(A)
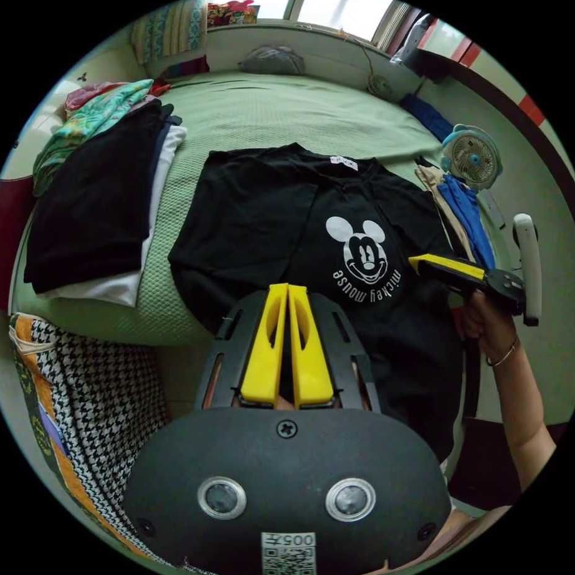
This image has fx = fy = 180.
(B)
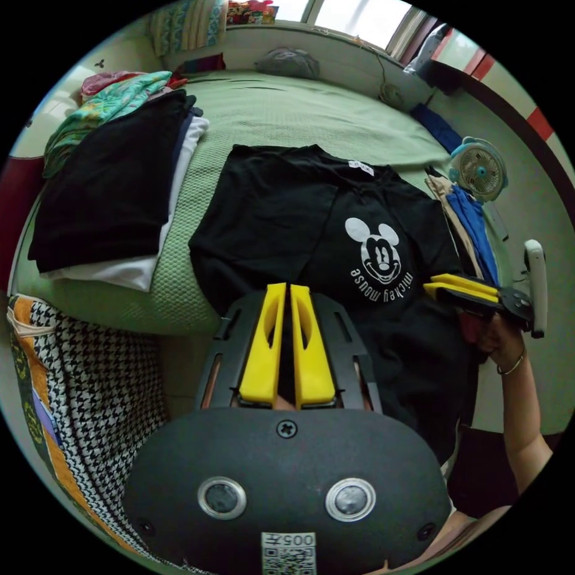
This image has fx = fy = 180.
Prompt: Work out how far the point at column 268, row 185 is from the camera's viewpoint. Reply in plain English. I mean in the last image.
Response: Roughly 273 millimetres from the viewpoint.

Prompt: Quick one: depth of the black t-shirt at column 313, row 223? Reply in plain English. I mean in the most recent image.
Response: Close to 272 millimetres.

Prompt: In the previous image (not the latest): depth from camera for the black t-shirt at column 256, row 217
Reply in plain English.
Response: It's about 263 millimetres away.

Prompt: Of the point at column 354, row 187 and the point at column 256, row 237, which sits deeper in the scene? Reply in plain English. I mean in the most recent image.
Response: That's the point at column 354, row 187.

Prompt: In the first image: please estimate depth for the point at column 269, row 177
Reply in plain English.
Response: Estimated at 275 millimetres.

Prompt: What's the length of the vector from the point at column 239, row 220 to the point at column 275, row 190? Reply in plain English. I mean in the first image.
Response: Best guess: 85 millimetres.

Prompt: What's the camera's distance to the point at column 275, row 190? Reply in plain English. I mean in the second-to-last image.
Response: Looks like 277 millimetres.

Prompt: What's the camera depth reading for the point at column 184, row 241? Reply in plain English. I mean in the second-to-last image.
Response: Maybe 230 millimetres.

